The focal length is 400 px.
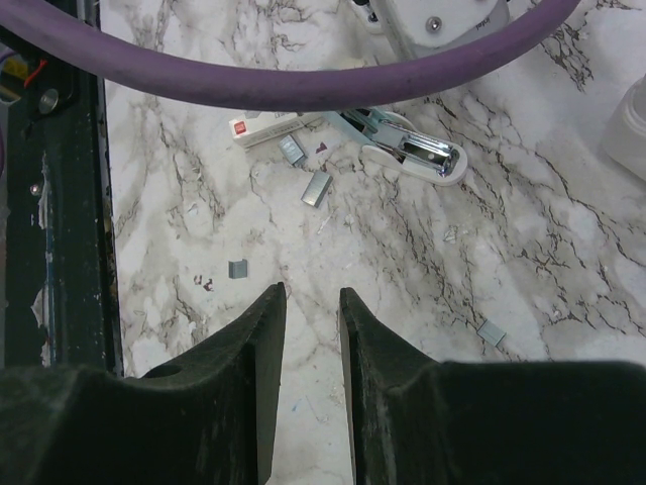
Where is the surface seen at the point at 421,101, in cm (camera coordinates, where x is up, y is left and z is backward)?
(10.0, -6.6, -27.5)

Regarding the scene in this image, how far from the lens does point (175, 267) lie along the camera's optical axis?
324 millimetres

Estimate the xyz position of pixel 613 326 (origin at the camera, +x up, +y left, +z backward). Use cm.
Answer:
(-4.3, -15.1, -20.6)

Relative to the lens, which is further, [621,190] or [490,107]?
[490,107]

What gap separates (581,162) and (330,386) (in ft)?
0.670

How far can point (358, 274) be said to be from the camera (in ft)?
0.867

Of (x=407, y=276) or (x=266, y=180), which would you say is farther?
(x=266, y=180)

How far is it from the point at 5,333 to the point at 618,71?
0.541 m

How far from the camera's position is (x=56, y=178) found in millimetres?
403

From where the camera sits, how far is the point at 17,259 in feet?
1.304

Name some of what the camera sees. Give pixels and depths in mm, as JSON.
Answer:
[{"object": "white box", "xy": [264, 126], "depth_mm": 296}, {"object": "stapler", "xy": [409, 152], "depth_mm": 256}]

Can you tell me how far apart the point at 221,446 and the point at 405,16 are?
0.486ft

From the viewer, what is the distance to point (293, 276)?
0.925 feet

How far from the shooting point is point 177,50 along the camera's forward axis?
38.1 centimetres

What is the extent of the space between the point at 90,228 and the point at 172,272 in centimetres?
11.3

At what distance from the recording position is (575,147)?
0.232 meters

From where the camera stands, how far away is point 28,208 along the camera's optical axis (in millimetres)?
409

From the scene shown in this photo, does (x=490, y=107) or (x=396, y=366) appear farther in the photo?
(x=490, y=107)
